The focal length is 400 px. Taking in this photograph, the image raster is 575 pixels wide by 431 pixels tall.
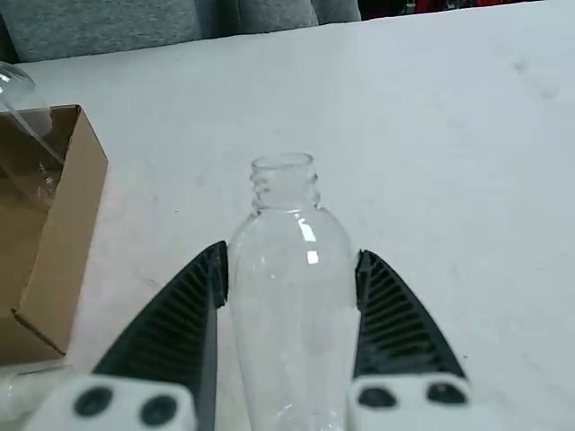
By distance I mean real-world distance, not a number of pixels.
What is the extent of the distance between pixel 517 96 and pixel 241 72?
0.933ft

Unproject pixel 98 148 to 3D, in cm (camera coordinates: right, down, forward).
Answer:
(-15.5, -5.3, 32.1)

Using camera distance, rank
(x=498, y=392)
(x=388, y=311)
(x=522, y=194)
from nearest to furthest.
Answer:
1. (x=388, y=311)
2. (x=498, y=392)
3. (x=522, y=194)

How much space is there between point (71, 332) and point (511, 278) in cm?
27.0

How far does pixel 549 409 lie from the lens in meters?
0.206

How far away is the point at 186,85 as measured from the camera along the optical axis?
43.0cm

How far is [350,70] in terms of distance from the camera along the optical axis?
0.441m

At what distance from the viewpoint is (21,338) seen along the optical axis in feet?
0.648

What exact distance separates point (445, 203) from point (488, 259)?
0.054 meters

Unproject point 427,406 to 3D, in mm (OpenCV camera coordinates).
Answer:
(23, 34, 72)

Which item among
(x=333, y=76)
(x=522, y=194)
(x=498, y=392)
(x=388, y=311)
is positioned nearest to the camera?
(x=388, y=311)

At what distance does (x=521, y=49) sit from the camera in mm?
465

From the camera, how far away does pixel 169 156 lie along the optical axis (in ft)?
1.156

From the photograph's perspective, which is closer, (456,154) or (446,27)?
(456,154)

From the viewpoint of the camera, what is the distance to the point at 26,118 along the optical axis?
255mm

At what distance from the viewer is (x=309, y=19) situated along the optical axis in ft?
1.671

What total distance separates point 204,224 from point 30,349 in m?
0.130

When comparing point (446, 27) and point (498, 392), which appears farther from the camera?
point (446, 27)

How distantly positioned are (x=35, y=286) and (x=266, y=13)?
0.403 meters

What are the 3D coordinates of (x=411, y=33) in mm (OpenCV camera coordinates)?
(142, -223, 496)

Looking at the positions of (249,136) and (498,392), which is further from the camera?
(249,136)

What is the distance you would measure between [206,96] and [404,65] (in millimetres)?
217

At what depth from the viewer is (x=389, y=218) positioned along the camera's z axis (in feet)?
0.974
